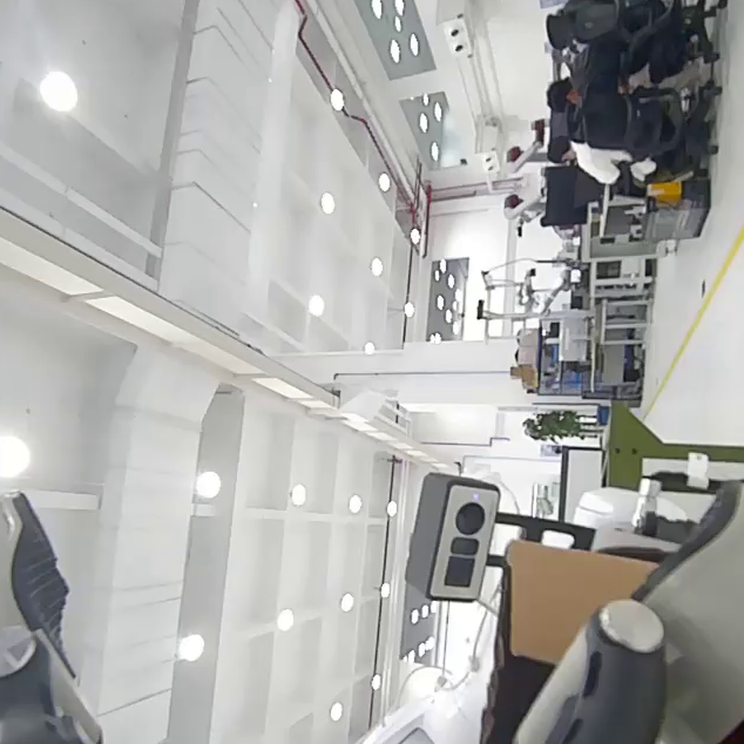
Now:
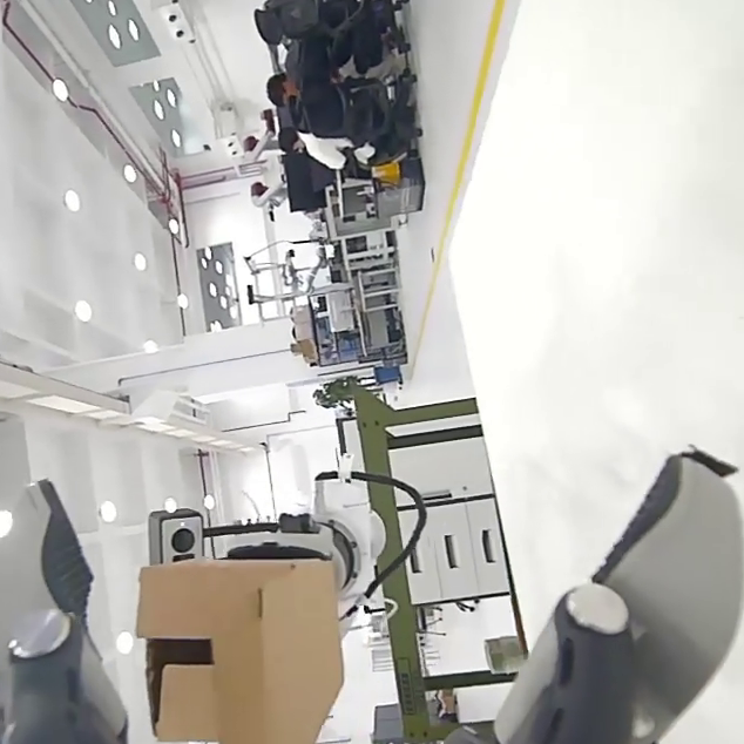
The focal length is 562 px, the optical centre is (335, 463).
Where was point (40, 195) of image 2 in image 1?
[301, 195]
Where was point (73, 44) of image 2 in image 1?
[356, 56]
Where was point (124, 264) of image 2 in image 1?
[362, 268]
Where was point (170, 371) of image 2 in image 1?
[384, 374]
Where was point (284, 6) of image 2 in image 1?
[580, 11]
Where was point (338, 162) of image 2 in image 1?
[610, 176]
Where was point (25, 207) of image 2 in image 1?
[287, 204]
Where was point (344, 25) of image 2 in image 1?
[645, 31]
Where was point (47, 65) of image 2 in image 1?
[329, 75]
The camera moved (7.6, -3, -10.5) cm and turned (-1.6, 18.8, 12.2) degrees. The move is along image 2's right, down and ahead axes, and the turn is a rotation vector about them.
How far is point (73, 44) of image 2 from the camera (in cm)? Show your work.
Match in image 1: (356, 56)
Lens distortion: too large to triangulate
Estimated depth: about 517.2 cm
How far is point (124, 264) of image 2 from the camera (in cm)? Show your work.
Match in image 1: (362, 268)
Lens distortion: small
With the camera's turn undone = (362, 268) rotated by (1.6, -18.8, -12.2) degrees = (127, 259)
Parallax in y = 259 - 264 = -5 px, too small to triangulate
Estimated depth: about 577.6 cm
